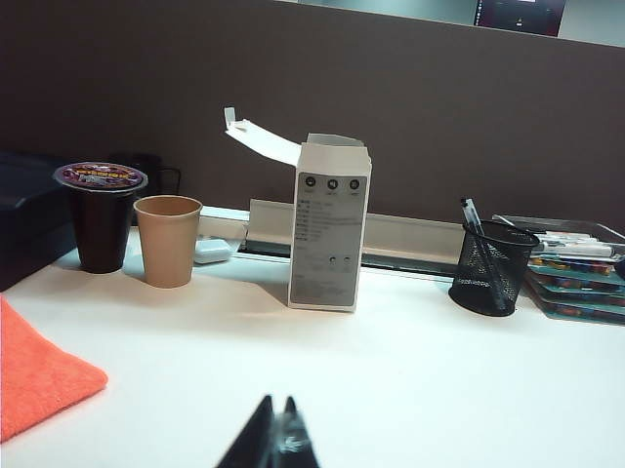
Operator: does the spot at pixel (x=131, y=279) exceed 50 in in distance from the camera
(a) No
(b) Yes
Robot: (a)
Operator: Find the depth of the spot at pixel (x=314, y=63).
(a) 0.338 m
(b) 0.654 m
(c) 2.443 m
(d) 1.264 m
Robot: (b)
